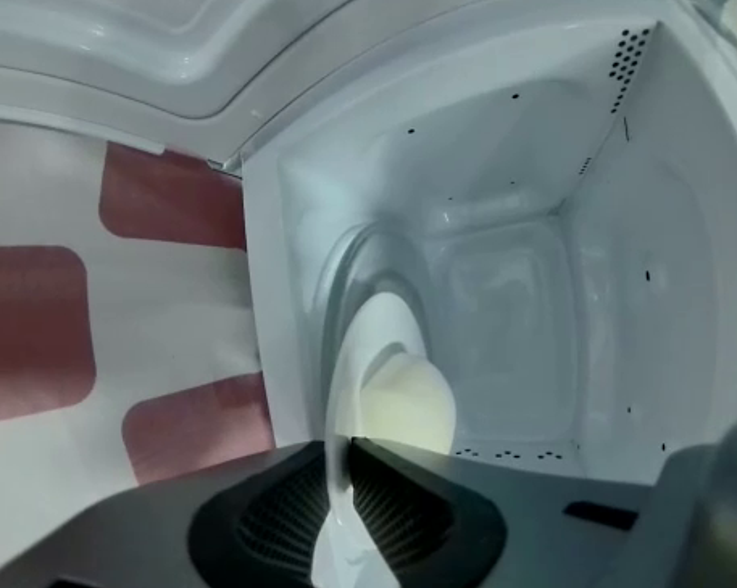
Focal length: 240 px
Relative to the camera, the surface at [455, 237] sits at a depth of 30.2 centimeters.
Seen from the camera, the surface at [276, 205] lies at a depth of 10.9 centimeters.
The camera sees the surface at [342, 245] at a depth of 14.3 centimeters.
